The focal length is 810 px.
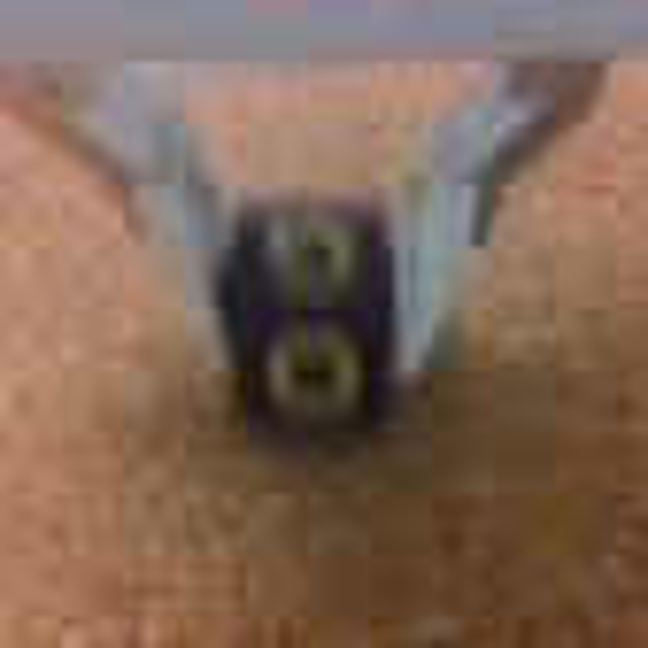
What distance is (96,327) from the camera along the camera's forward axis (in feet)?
0.73

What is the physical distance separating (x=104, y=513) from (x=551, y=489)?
0.10m

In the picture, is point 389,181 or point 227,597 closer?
point 227,597

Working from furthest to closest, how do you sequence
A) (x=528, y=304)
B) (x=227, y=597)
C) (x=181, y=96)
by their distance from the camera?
(x=181, y=96) > (x=528, y=304) > (x=227, y=597)

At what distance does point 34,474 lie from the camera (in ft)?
0.63

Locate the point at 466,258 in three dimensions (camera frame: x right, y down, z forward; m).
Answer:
(0.038, -0.019, 0.226)

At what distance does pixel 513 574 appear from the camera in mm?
168

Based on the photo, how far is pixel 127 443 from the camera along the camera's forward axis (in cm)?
19.7

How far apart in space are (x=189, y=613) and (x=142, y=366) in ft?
0.22

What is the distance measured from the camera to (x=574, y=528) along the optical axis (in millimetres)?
174

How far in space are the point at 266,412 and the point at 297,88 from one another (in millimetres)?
147

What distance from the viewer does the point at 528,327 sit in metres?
0.21

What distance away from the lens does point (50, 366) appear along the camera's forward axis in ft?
0.70

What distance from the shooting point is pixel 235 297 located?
6.41 inches

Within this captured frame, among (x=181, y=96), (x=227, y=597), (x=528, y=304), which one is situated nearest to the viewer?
(x=227, y=597)

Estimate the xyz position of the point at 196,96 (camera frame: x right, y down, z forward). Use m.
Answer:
(-0.047, -0.080, 0.285)

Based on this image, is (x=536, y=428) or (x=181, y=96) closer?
(x=536, y=428)

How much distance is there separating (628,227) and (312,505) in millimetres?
120

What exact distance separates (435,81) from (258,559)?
0.18 m

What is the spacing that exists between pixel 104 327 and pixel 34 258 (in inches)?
1.53

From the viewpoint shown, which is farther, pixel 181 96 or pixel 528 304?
pixel 181 96

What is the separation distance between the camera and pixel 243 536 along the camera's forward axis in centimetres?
17.9

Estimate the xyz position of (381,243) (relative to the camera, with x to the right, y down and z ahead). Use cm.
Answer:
(1.0, -1.7, 16.7)
